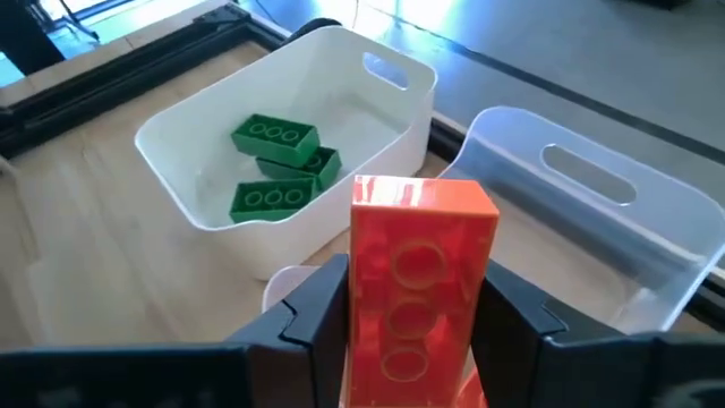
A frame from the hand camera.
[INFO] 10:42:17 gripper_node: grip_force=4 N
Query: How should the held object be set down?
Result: Lower it gently onto a clear, flat spot before opening the gripper.
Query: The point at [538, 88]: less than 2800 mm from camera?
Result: Yes.
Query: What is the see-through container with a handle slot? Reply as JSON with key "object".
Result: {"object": "plastic bin"}
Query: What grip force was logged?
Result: 4 N
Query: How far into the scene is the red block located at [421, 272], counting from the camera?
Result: 80 mm.
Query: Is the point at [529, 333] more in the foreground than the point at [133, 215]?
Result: Yes.
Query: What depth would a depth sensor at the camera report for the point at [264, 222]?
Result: 211 mm.
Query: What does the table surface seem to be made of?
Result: It seems to be made of wood.
